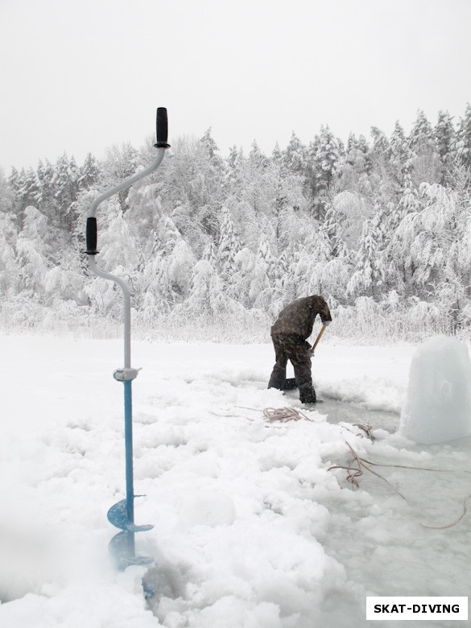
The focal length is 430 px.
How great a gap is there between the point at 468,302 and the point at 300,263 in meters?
6.07

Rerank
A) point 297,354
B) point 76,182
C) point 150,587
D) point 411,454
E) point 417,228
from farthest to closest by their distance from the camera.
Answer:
point 76,182, point 417,228, point 297,354, point 411,454, point 150,587

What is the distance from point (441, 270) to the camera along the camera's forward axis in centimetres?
1499

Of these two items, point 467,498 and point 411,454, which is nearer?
point 467,498

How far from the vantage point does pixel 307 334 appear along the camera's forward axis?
533 cm

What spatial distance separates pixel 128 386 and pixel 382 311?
14.8m

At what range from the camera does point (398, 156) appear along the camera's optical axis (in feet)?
76.3

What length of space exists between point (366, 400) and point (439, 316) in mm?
9540

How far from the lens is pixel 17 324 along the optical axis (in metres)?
16.1

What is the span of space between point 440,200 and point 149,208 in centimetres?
1260

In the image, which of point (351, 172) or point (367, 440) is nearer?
point (367, 440)

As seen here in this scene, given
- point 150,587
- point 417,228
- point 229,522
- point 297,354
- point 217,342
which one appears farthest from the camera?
point 417,228

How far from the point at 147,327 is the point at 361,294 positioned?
916 centimetres

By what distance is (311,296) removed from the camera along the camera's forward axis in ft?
17.6

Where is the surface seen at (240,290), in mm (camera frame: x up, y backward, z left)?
(987, -17836, -201)

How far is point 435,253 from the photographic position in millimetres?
13862

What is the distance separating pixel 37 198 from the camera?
26129 millimetres

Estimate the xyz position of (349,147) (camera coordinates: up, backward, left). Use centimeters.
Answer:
(967, -2490, -660)

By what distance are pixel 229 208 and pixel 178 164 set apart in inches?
128

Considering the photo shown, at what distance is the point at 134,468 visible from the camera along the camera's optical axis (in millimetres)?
2966

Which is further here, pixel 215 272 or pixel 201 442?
pixel 215 272

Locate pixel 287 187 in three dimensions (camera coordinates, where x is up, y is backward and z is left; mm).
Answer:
(5813, -19774, -2414)

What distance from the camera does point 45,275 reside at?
2109cm
